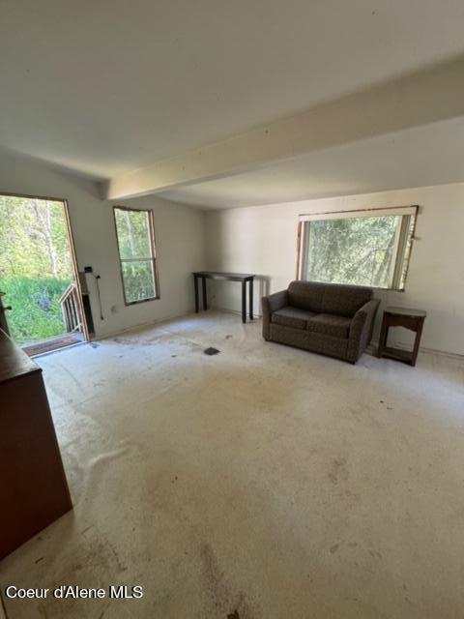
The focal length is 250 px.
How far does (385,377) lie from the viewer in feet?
8.59

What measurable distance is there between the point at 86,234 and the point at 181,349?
82.1 inches

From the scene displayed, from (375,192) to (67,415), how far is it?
4150mm

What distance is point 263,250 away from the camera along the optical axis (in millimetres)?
4438

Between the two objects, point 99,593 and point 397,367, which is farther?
point 397,367

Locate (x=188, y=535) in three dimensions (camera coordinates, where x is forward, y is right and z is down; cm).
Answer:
(123, -21, 112)

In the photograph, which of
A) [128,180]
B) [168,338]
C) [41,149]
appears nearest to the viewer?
[41,149]

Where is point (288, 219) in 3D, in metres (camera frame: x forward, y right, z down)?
(4.03, 0.92, -1.47)

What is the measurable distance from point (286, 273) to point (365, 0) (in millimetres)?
3431

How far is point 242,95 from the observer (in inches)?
56.1

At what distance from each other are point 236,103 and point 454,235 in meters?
2.89

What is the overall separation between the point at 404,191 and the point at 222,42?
289cm

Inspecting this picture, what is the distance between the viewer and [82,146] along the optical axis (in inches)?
90.4

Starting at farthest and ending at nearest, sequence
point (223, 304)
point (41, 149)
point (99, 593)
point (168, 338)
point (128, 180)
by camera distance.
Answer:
point (223, 304)
point (168, 338)
point (128, 180)
point (41, 149)
point (99, 593)

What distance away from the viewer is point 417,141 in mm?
1709

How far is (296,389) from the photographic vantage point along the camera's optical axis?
2.44 m

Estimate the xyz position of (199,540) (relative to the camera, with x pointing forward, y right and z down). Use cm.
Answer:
(121, -16, 113)

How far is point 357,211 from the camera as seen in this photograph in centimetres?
334

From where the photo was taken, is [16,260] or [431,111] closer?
[431,111]

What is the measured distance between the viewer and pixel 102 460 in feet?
5.45

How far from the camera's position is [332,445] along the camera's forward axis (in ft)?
5.81

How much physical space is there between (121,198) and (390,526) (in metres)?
3.96

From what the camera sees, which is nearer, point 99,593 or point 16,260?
point 99,593
